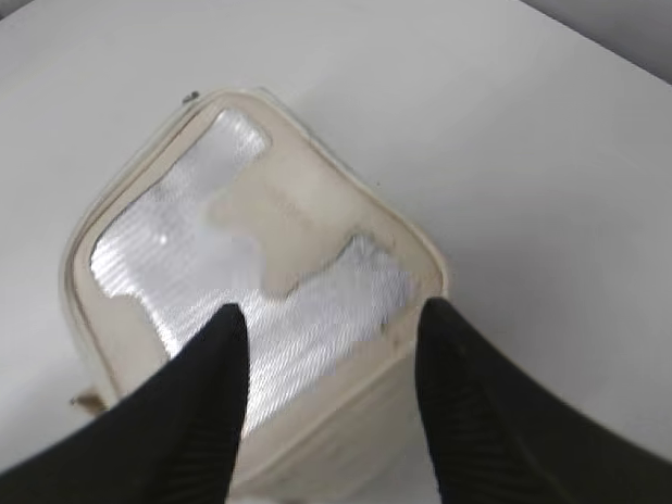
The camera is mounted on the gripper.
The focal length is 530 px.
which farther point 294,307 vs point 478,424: Point 294,307.
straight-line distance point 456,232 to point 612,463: 13 inches.
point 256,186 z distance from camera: 11 inches.
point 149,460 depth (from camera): 3 inches.
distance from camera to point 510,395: 3 inches.
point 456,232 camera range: 15 inches.
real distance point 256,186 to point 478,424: 9 inches.
